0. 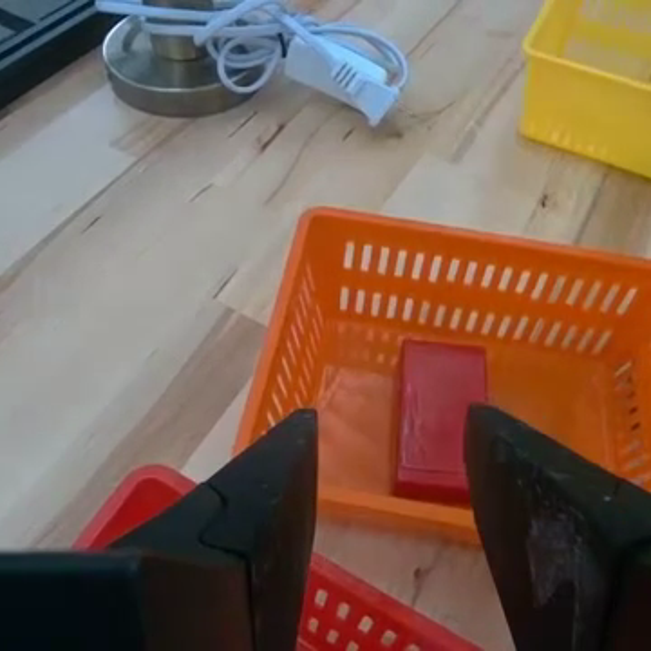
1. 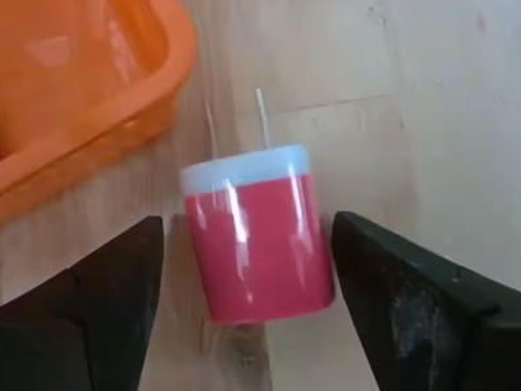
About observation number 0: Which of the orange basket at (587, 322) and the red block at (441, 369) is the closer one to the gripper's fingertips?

The red block

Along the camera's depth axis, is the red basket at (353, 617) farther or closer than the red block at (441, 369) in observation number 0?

Closer

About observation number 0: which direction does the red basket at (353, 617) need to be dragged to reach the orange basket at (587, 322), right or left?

Right

